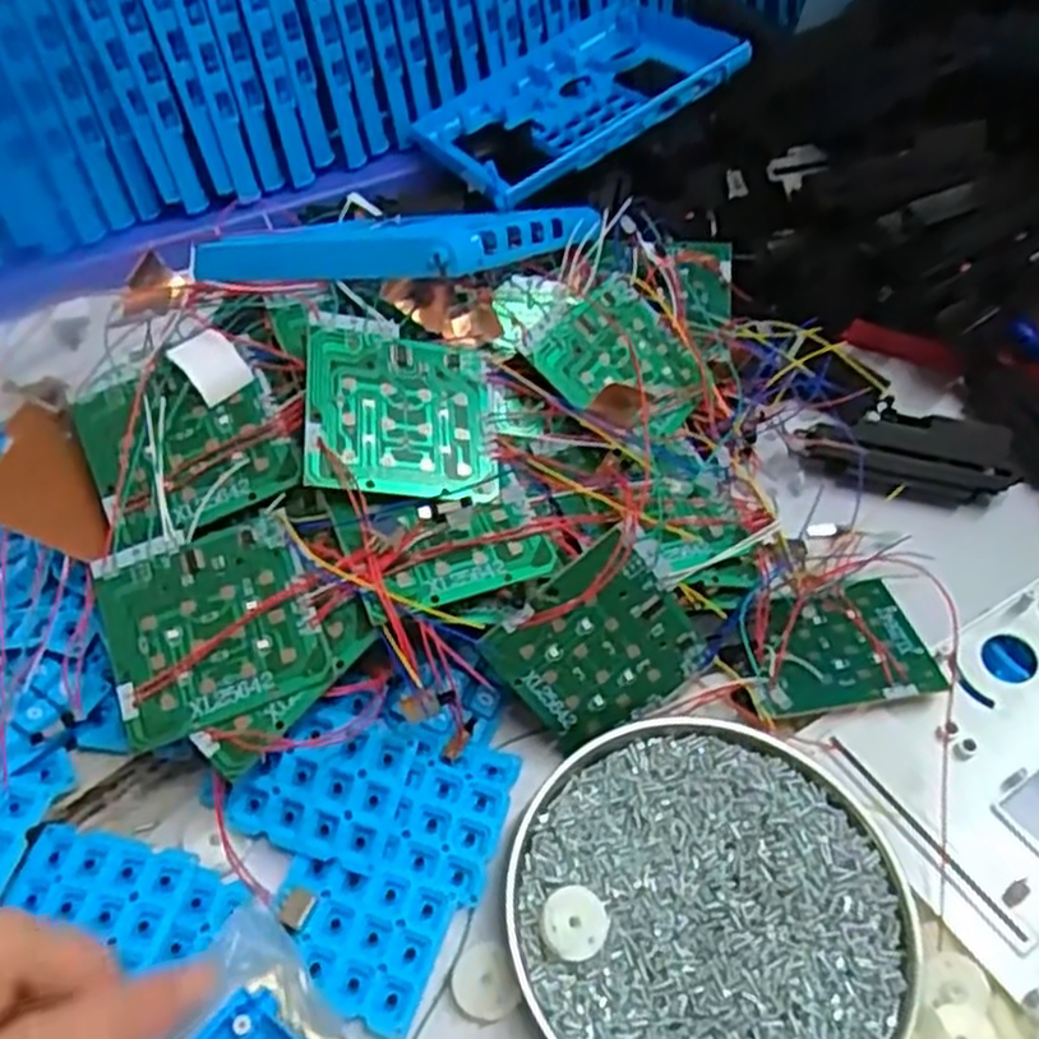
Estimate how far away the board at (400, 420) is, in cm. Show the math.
Edge pixels: (304, 409), (491, 409)
Physical size: about 7.1 cm
Size in the image = 491 - 304 = 187 px
Focal length: about 950 px
Depth = focal length * physical size / size in the image = 950 * 7.1 / 187 = 36.1 cm
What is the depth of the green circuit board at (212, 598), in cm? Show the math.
Edge pixels: (109, 658), (309, 596)
Physical size: about 7.3 cm
Size in the image = sqrt((309 - 109)^2 + (658 - 596)^2) = 209 px
Depth = focal length * physical size / size in the image = 950 * 7.3 / 209 = 33.2 cm
